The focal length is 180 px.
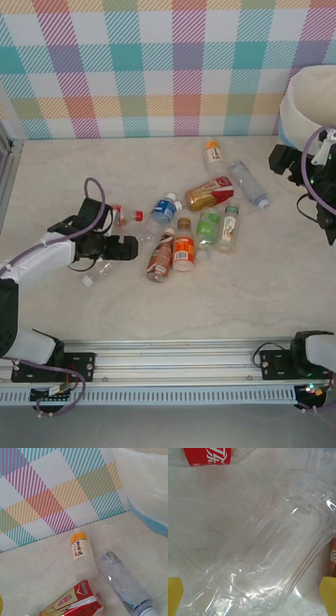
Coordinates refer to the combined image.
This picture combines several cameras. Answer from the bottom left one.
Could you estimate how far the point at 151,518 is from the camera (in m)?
0.218

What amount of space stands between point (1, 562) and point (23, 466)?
1.305ft

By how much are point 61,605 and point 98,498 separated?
0.312m

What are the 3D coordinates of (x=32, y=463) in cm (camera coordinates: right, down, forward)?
(-13.2, -17.4, 44.6)

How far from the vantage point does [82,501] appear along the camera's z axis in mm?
536

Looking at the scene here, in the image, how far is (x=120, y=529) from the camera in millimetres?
513

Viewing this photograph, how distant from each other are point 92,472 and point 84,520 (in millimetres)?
177

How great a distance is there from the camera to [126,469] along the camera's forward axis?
19.6cm

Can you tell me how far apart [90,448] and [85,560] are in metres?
0.271

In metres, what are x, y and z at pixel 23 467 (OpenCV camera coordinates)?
(-0.156, -0.167, 0.453)

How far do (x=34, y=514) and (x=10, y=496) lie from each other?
91mm

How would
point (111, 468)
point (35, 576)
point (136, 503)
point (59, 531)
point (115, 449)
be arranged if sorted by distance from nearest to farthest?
point (115, 449)
point (136, 503)
point (111, 468)
point (35, 576)
point (59, 531)

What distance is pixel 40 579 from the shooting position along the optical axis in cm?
53.4

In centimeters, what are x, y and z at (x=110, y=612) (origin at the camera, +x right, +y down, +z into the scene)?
(6.0, 17.7, 38.6)

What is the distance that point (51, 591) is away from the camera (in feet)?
1.606

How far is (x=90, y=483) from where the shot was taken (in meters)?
0.490

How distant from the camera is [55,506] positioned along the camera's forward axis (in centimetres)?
55.2

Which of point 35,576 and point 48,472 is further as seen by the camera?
point 35,576

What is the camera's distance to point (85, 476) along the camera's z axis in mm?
472

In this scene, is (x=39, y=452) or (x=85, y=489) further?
(x=85, y=489)

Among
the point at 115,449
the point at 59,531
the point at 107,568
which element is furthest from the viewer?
the point at 59,531

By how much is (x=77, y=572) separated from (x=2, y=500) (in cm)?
32.4

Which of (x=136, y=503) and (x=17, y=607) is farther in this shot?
(x=17, y=607)
